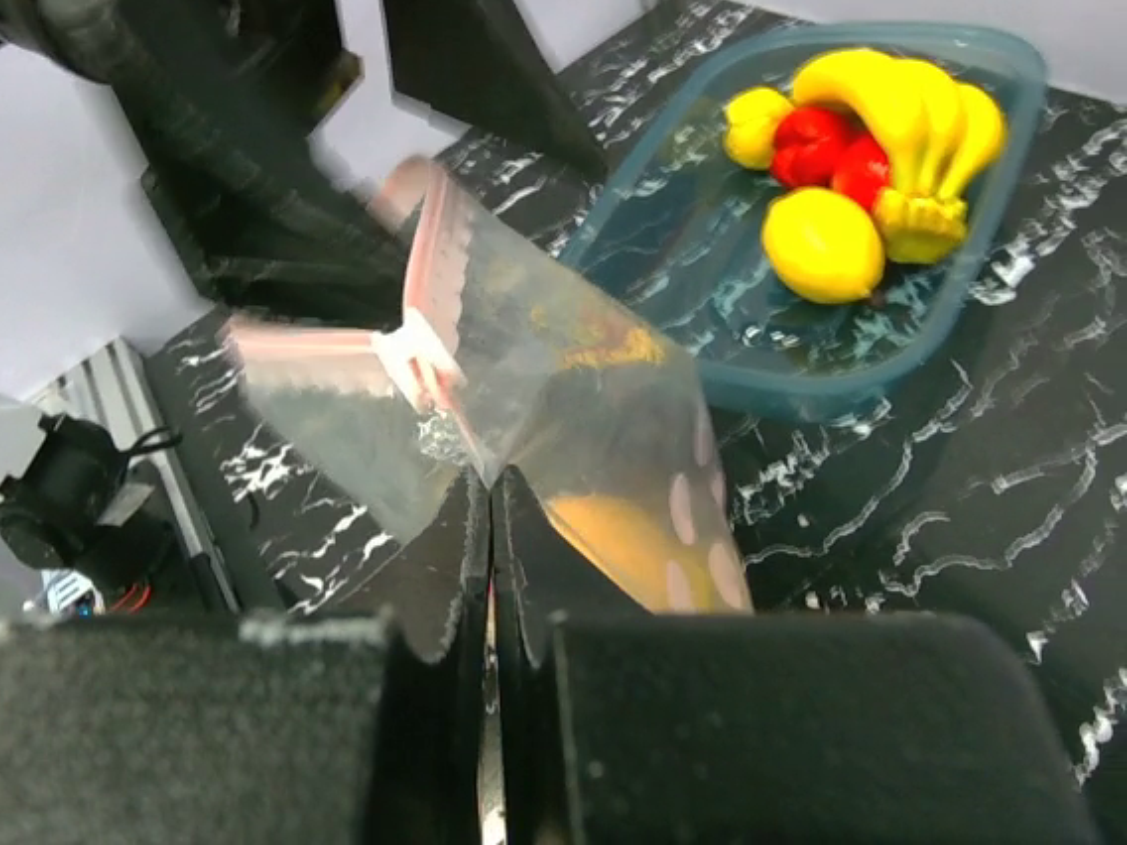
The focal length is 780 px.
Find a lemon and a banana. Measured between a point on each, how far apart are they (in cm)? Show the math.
Lemon: at (824, 248), depth ~ 49.6 cm
Banana: at (864, 80), depth ~ 51.4 cm
Offset in the image plane ~ 12.1 cm
Depth offset = 51.4 - 49.6 = 1.8 cm
Straight-line distance = sqrt(offset in the image plane**2 + depth offset**2) = sqrt(12.1**2 + 1.8**2) = 12.2 cm
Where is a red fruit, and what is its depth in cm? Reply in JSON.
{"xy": [860, 179], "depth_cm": 52.4}
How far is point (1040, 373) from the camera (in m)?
0.459
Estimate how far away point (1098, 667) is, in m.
0.360
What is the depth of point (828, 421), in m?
0.486
